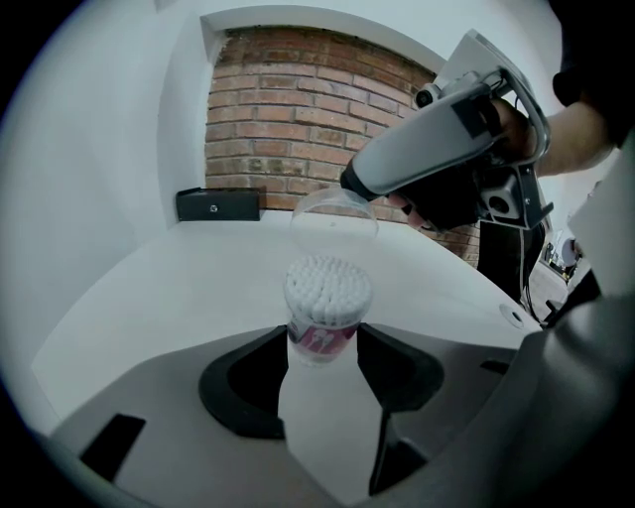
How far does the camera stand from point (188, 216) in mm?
327

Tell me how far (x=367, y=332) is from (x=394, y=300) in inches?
5.03

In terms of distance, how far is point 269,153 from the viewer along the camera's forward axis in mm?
415

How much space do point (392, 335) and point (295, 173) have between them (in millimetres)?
510

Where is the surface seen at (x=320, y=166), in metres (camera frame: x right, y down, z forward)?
(0.006, -0.289, 0.457)

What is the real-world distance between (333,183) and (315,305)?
1.637ft

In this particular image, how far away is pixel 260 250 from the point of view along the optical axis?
25.0cm

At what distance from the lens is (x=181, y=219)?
0.325 meters

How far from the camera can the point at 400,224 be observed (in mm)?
578

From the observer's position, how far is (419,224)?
0.339ft

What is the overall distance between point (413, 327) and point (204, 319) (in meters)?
0.219

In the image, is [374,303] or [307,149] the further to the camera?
[307,149]

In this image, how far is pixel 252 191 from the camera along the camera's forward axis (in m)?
0.357

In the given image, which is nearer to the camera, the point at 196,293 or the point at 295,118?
the point at 196,293

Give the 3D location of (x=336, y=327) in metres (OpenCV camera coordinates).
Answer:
(0.009, 0.039, 0.073)

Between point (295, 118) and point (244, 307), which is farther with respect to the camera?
point (295, 118)

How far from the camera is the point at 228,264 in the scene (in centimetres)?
20.3
